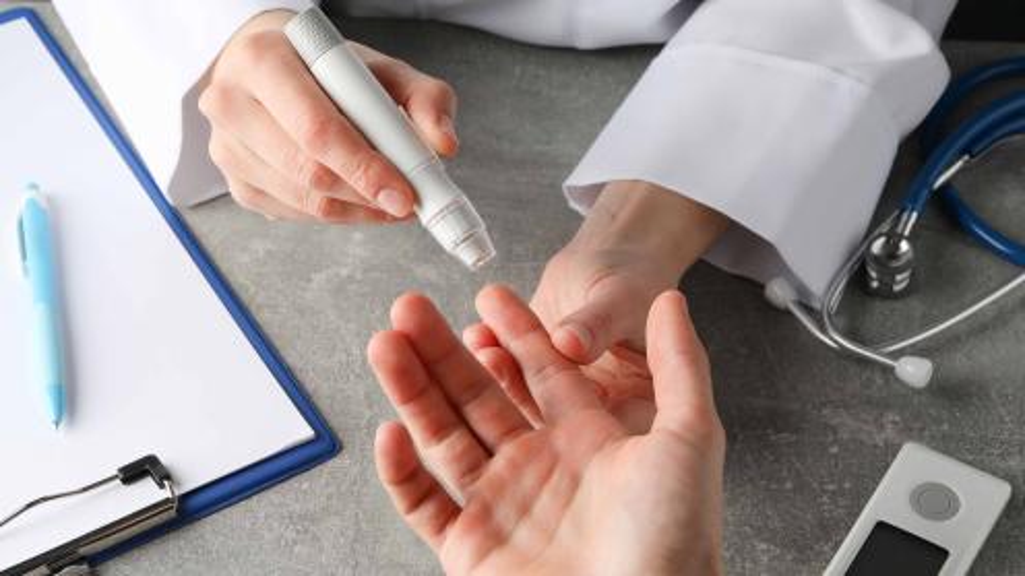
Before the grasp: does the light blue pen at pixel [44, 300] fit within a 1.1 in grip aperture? Yep.
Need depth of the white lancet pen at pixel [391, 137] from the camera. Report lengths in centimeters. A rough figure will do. Maybe 89 cm.
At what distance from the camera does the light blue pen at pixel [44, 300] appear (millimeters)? Its depth is about 1006 mm.
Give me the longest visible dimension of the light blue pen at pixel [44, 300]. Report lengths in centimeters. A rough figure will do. Looks like 12 cm.
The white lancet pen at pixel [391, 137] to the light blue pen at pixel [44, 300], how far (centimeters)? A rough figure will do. Roughly 22 cm.
